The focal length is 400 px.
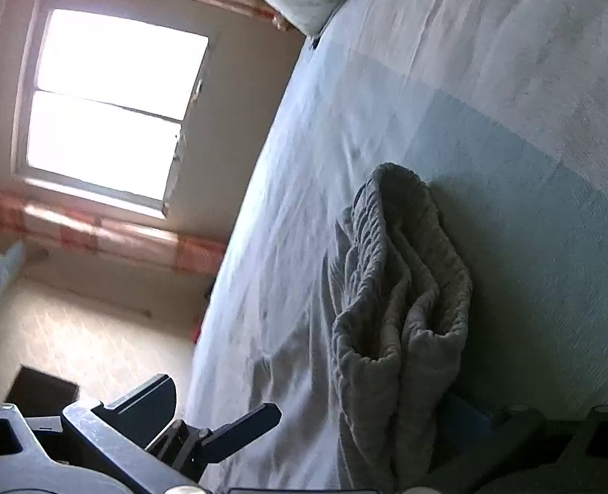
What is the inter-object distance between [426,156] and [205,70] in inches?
95.62

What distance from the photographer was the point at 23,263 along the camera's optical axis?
260.3 cm

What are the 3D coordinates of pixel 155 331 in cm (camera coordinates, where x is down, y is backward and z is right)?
(59.9, -275.7, -109.5)

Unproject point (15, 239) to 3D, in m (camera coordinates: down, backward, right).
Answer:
(-0.124, -2.613, -2.302)

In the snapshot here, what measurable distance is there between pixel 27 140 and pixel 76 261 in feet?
3.450

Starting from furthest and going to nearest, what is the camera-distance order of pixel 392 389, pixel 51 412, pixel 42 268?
pixel 42 268 > pixel 51 412 > pixel 392 389

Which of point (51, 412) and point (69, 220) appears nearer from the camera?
point (51, 412)

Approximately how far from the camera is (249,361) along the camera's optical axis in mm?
540

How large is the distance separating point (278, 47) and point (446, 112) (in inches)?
90.11

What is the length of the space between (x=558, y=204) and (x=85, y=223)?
3.030 meters

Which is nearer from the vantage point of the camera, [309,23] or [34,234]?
[309,23]

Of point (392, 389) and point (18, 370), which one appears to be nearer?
point (392, 389)

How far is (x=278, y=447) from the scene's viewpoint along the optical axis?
30.7 cm

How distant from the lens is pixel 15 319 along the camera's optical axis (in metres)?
2.279

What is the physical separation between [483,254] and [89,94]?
2935 mm

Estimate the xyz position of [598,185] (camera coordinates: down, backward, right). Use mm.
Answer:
(-21, -98, 90)

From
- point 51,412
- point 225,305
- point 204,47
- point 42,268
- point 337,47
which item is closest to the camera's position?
point 337,47

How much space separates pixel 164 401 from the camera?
0.373 feet

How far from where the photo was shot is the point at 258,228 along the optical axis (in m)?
0.846

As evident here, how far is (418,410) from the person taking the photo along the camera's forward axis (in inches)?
4.30

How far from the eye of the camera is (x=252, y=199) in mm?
1181

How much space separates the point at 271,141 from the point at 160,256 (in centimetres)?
190.3

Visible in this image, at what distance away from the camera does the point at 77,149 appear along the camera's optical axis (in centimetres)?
257.7
